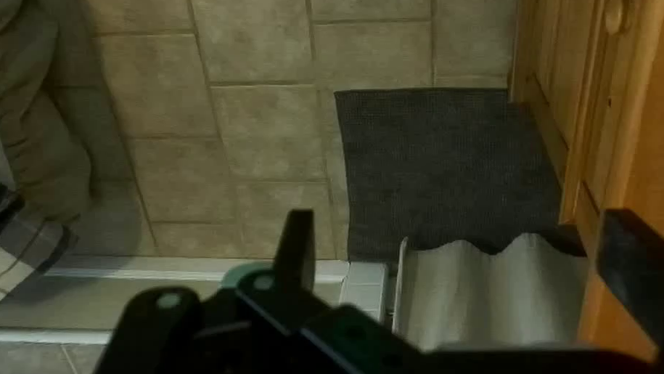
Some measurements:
From the camera, how far is the spot at pixel column 112, row 105? Give it in feet. Digits only.
5.2
Which one is more in the foreground, the spot at pixel column 547, row 5 or the spot at pixel column 162, row 66?
spot at pixel column 547, row 5
From the viewpoint of this shot, is the spot at pixel column 70, row 70 under 2 feet away? Reply YES or NO.
NO
In terms of depth, which comes first from the camera: the spot at pixel column 100, row 240 or the spot at pixel column 478, row 139?
spot at pixel column 478, row 139
Can you estimate how far the spot at pixel column 72, row 335 is from the spot at pixel column 100, row 240? Give it in feet. Digits only.
1.1
